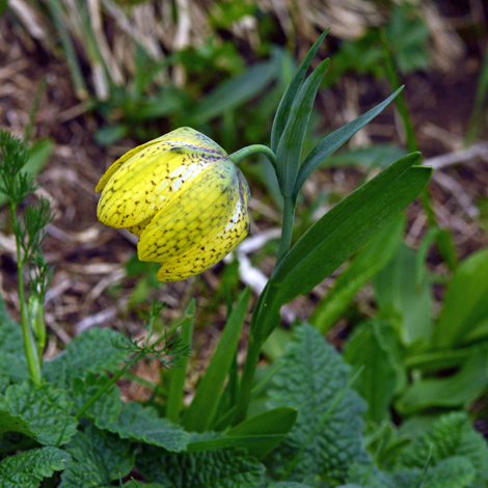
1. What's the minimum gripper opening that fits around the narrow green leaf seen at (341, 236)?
~1.2 cm.
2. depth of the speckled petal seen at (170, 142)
~18.6 cm.
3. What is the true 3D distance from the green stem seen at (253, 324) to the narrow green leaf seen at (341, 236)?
~3.4 cm.
